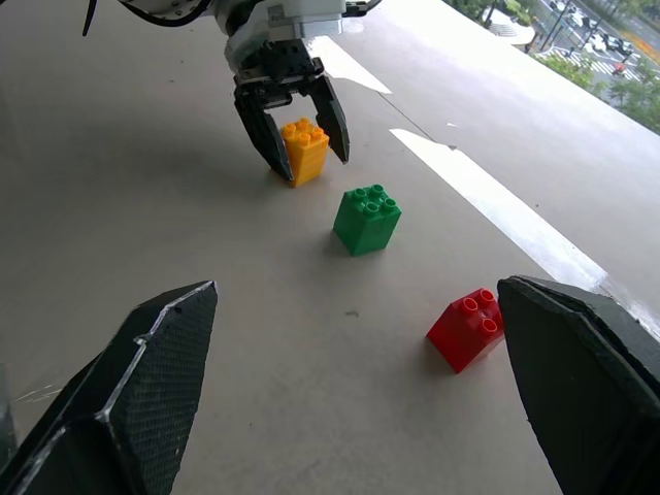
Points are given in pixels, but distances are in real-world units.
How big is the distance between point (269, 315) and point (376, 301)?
0.072 meters

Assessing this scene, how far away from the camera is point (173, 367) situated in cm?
7.5

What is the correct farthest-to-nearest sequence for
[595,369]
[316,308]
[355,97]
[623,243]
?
1. [355,97]
2. [623,243]
3. [316,308]
4. [595,369]

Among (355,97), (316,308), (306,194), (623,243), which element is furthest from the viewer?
(355,97)

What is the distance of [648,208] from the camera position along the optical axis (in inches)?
16.96

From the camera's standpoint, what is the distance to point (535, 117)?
530 mm

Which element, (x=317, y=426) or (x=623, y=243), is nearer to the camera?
(x=317, y=426)

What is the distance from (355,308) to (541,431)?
0.185 m

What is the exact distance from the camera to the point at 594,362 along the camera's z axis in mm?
64

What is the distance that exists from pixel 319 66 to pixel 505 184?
0.714ft

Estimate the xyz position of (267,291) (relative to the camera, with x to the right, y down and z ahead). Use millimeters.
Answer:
(-35, 28, 256)

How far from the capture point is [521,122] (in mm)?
508

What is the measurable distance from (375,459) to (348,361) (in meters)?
0.054

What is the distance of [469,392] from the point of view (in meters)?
0.238

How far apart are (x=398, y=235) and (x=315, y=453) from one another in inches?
6.86

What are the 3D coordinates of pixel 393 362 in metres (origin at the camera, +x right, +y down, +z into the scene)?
(0.041, 0.068, 0.241)

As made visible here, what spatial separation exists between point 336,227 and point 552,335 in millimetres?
232

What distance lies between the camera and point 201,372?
3.59 inches

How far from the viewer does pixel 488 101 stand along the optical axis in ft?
1.730

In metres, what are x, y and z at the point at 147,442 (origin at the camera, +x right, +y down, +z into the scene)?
(-0.028, 0.031, 0.064)

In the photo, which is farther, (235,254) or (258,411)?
(235,254)

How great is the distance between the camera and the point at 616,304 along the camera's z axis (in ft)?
0.242

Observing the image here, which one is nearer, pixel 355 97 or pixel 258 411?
pixel 258 411
